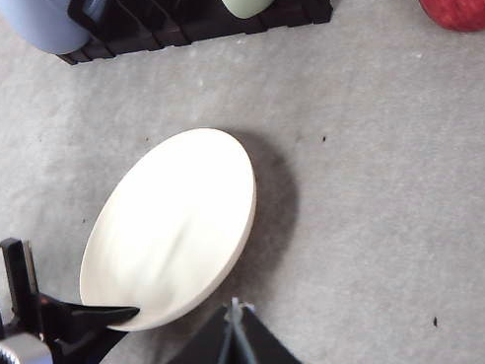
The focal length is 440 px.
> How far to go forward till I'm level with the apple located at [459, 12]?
It's 0.205 m.
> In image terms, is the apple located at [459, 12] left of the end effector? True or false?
false
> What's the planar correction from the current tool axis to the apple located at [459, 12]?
Go 0.144 m right and 0.099 m up.
